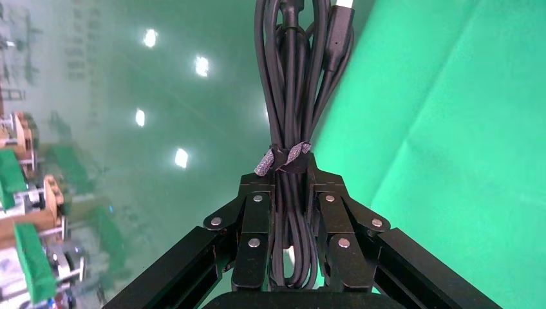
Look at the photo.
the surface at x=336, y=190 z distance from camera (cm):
13
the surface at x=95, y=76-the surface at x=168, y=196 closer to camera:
surface at x=168, y=196
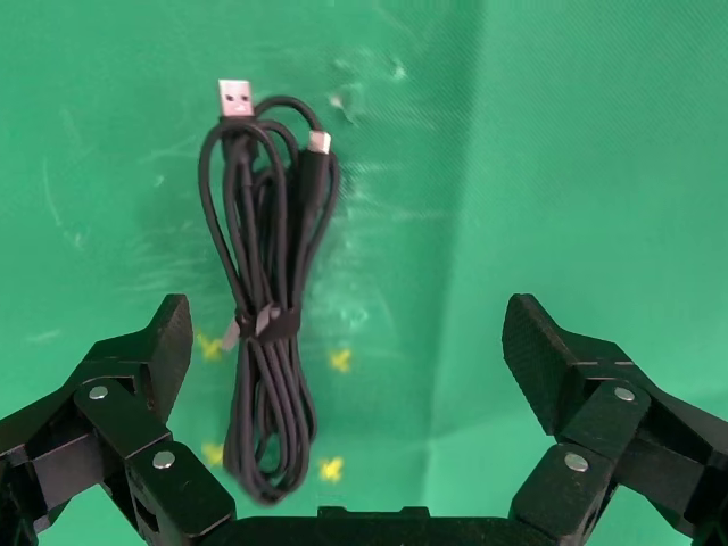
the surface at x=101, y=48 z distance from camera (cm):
19
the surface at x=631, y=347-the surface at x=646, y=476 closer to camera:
surface at x=646, y=476
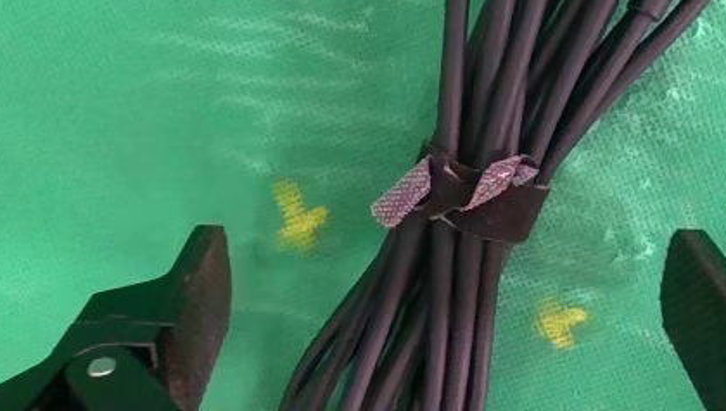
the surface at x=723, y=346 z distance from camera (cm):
13
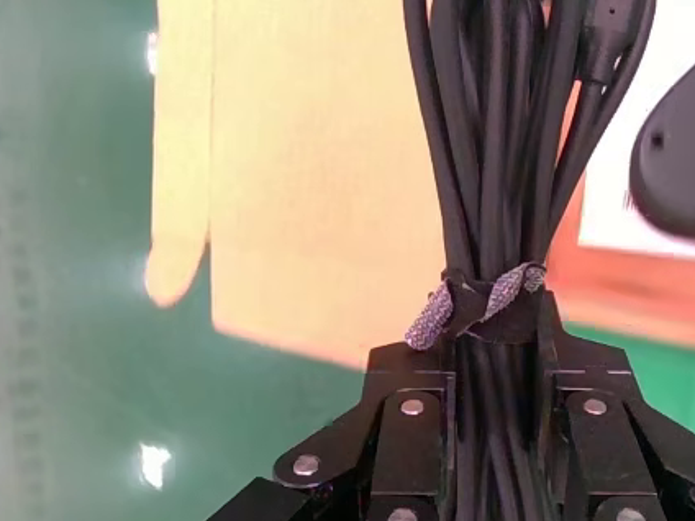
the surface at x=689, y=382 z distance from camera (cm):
25
